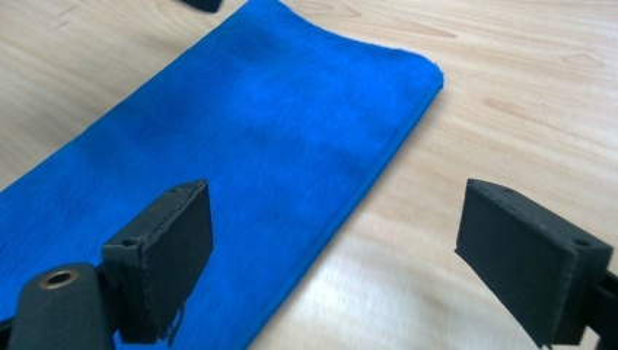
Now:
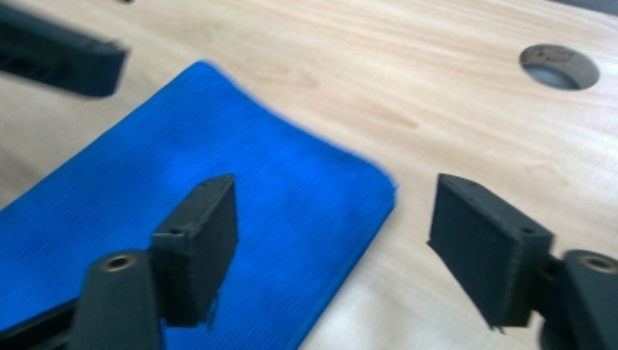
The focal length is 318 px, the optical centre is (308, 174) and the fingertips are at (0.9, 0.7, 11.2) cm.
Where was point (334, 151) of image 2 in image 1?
[384, 50]
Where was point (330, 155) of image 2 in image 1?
[379, 57]
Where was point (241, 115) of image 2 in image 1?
[298, 34]
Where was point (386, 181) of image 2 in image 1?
[434, 67]
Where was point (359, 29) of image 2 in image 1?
out of view
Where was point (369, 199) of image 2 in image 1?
[419, 81]
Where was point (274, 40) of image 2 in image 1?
out of view
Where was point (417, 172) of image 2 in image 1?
[459, 68]
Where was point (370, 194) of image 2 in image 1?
[418, 78]
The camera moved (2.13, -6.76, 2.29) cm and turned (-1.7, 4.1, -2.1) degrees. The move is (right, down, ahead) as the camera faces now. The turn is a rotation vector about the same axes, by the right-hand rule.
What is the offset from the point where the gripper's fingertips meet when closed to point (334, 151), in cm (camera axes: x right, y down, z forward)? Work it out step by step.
Match in image 1: (384, 50)
Lens distortion: small
Corrected for the turn = (384, 50) rotated by (1.7, -4.1, 2.1) degrees = (366, 43)
Disparity in y = 43 - 151 = -108 px
Pixels from centre = 43 - 174 = -131 px
Depth = (focal length * move down - pixels from centre * move ahead) / disparity = (318 * (-6.76) - (-131) * 2.29) / (-108) = (-2149.68 - (-299.99)) / (-108) = -1849.69 / (-108) = 17.1 cm
Right of the camera = (x - centre x) * depth / focal length = (334 - 308) * 17.1 / 318 = 1.4 cm
Down from the camera = (y - centre y) * depth / focal length = (151 - 174) * 17.1 / 318 = -1.2 cm
From the fingertips = (right, down, depth) - fingertips = (1.4, -1.2, 17.1) - (0.9, 0.7, 11.2) = (0.5, -1.9, 5.9) cm
Between the fingers? no
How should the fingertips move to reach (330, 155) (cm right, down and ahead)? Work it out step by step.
Match in image 1: (379, 57)
Lens distortion: small
Corrected for the turn = (379, 57) rotated by (1.7, -4.1, 2.1) degrees = (360, 50)
Disparity in y = 50 - 155 = -105 px
Pixels from centre = 50 - 174 = -124 px
Depth = (focal length * move down - pixels from centre * move ahead) / disparity = (318 * (-6.76) - (-124) * 2.29) / (-105) = (-2149.68 - (-283.96)) / (-105) = -1865.72 / (-105) = 17.8 cm
Right of the camera = (x - centre x) * depth / focal length = (330 - 308) * 17.8 / 318 = 1.2 cm
Down from the camera = (y - centre y) * depth / focal length = (155 - 174) * 17.8 / 318 = -1.1 cm
From the fingertips = (right, down, depth) - fingertips = (1.2, -1.1, 17.8) - (0.9, 0.7, 11.2) = (0.3, -1.8, 6.6) cm
Between the fingers? no
